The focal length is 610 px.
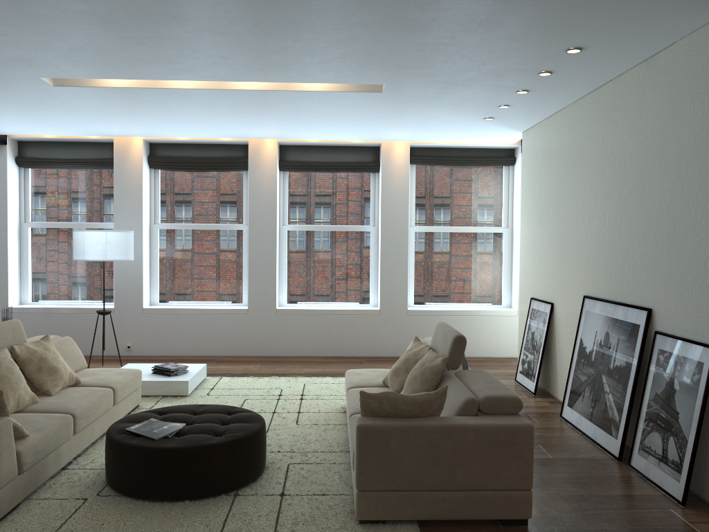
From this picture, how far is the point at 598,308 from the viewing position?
5.34m

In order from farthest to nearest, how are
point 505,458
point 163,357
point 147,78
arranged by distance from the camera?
point 163,357
point 147,78
point 505,458

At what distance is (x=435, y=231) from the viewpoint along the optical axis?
8.95m

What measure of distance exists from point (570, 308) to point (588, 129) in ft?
5.64

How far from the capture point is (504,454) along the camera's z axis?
11.3ft

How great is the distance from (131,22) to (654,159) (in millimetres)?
3753

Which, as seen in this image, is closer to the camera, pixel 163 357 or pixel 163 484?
pixel 163 484

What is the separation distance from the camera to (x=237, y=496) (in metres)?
3.80

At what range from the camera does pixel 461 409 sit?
143 inches

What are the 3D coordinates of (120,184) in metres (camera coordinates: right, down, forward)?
(-3.21, -1.12, 8.44)

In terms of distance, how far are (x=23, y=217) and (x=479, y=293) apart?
664cm

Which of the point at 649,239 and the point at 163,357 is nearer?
the point at 649,239

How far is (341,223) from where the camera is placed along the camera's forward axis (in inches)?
352

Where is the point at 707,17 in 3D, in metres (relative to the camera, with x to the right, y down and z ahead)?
(2.17, -1.52, 3.77)

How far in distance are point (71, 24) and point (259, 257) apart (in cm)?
480

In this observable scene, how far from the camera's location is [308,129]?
7.56 metres

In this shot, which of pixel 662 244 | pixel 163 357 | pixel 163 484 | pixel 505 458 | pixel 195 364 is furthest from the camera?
pixel 163 357

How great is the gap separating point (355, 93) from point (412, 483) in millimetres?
3685

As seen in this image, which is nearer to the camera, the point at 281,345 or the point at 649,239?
the point at 649,239

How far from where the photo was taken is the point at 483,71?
16.3 feet

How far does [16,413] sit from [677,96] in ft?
16.5

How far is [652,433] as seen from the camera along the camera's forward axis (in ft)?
13.9

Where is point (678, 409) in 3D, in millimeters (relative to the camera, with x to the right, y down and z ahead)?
(2101, 931, 3978)
